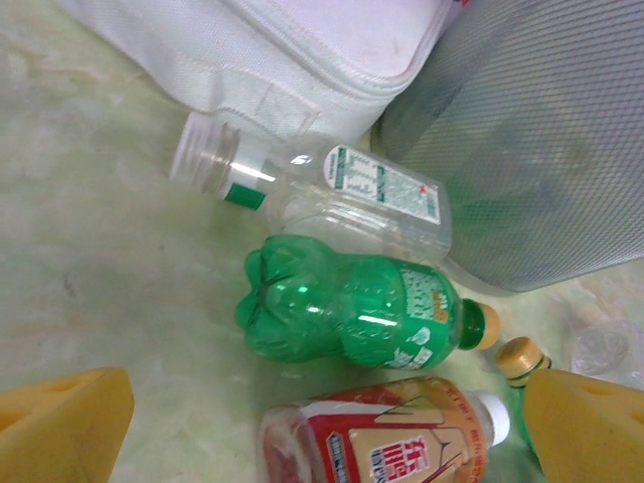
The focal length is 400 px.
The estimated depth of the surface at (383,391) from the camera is 18.4 centimeters.
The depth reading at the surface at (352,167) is 21.9 centimeters.
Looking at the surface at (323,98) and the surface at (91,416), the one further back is the surface at (323,98).
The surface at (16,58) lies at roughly 21.3 centimeters from the camera.
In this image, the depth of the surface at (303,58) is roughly 19.9 centimeters.
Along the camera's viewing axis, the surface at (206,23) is 20.0 centimeters out.
